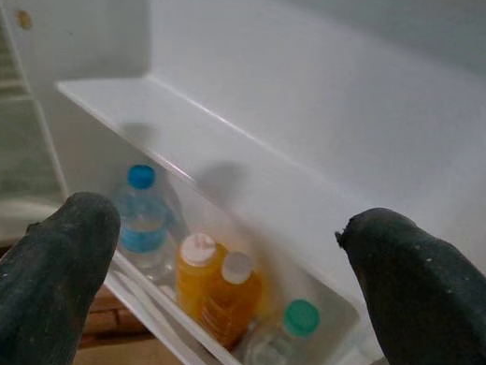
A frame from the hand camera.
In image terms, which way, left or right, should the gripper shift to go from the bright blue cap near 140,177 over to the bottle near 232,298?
right
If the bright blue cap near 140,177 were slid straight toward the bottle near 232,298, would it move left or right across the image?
right
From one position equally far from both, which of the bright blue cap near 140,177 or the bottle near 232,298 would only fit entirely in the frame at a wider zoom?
the bottle
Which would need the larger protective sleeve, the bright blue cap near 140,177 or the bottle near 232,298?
the bottle
